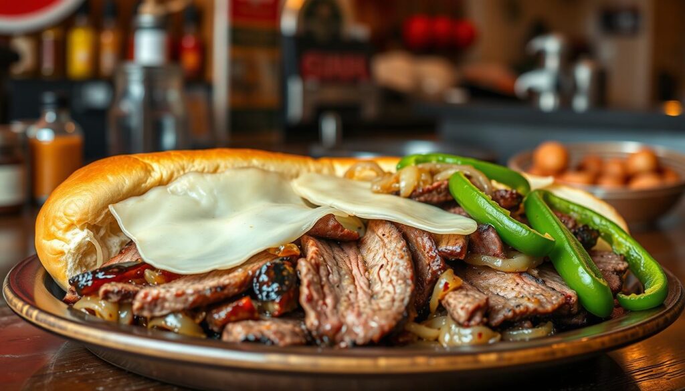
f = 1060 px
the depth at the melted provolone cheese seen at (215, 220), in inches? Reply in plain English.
The melted provolone cheese seen at (215, 220) is at a depth of 16.4 in.
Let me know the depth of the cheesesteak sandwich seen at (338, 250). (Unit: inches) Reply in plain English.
In this image, the depth of the cheesesteak sandwich seen at (338, 250) is roughly 16.2 in.
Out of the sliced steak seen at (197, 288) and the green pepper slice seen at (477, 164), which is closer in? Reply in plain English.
For the sliced steak seen at (197, 288) versus the green pepper slice seen at (477, 164), closer to the camera is the sliced steak.
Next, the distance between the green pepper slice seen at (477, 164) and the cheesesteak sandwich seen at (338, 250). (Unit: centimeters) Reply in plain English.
Measured point to point, the green pepper slice seen at (477, 164) and the cheesesteak sandwich seen at (338, 250) are 7.7 cm apart.
